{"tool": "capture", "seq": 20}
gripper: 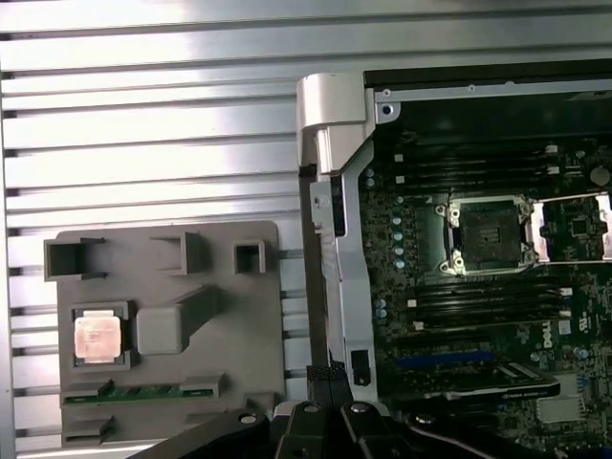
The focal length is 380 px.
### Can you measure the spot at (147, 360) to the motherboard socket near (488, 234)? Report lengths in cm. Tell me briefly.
The distance is about 35.3 centimeters.

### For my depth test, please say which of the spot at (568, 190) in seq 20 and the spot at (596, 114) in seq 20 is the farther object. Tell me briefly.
I think the spot at (568, 190) in seq 20.

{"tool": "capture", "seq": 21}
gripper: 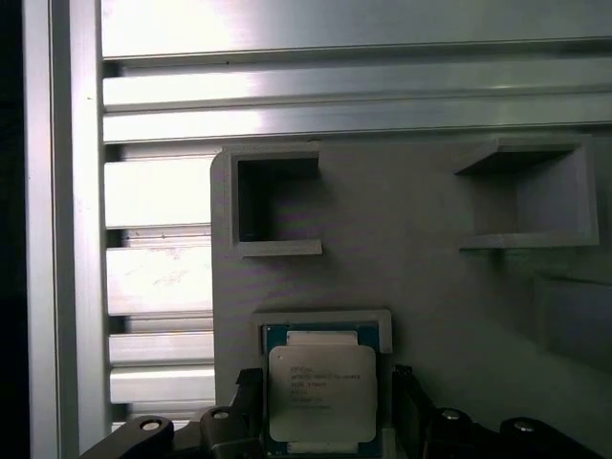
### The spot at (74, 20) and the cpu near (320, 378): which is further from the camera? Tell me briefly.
That would be the spot at (74, 20).

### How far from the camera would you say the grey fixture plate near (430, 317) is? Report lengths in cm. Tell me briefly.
Looks like 16.5 centimeters.

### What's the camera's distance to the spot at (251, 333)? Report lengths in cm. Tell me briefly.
It's roughly 15.6 centimeters from the lens.

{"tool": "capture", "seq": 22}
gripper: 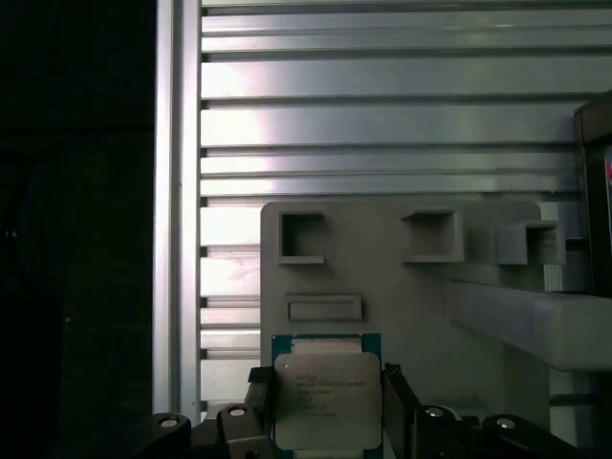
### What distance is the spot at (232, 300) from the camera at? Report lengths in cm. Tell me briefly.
About 29.8 centimeters from the camera.

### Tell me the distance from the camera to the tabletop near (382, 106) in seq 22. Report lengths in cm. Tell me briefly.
30.6 centimeters or so.

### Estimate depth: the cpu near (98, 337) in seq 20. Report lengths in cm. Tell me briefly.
35.5 centimeters from the camera.

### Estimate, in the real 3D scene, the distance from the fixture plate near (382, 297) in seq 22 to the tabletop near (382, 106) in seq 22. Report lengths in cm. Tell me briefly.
I'd say 15.3 centimeters.

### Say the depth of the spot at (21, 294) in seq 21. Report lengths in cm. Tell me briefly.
Its depth is about 17.7 centimeters.

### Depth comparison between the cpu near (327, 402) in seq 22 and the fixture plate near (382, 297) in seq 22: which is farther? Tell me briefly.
Looks like the fixture plate.

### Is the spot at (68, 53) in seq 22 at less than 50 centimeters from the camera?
No.

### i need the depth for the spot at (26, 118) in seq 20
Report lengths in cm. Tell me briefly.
About 38.2 centimeters.

